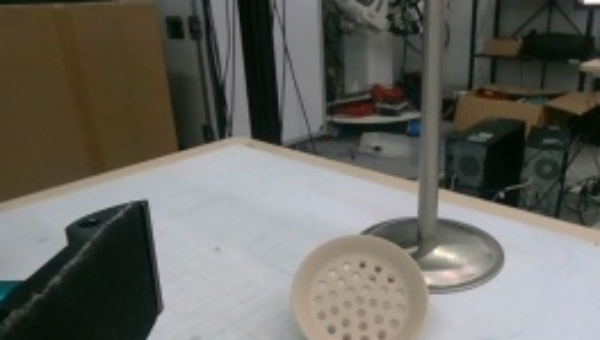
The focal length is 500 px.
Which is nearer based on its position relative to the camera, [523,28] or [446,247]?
[446,247]

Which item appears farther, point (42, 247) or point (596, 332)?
point (42, 247)

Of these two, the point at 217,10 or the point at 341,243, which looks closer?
the point at 341,243

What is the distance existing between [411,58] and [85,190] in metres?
3.211

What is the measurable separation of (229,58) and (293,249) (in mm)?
1528

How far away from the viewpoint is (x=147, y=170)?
790 millimetres

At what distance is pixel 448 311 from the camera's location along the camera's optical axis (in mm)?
383

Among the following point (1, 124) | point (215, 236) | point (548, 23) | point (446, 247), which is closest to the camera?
point (446, 247)

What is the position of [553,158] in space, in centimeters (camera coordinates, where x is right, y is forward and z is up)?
(88.9, 168.5, 4.1)

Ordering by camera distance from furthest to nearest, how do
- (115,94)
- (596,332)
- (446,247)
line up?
(115,94) > (446,247) > (596,332)

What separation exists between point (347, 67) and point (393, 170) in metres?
1.132

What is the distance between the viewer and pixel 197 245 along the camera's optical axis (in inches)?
20.73

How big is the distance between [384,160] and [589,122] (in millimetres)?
1102

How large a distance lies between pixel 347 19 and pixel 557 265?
2.943 metres

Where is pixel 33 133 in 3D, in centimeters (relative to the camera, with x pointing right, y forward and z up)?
(-99.5, 193.1, 13.4)

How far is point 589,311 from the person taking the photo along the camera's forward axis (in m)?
0.367

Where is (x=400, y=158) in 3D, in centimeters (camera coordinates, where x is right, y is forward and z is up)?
(54.7, 266.9, 6.1)

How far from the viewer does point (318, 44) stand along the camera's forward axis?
284.5 centimetres

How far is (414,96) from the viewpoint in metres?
3.393

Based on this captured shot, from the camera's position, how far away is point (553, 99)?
2524 millimetres

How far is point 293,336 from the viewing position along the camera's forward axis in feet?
1.219

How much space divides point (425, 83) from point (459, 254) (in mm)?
161

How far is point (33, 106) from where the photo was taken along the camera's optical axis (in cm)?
191.2
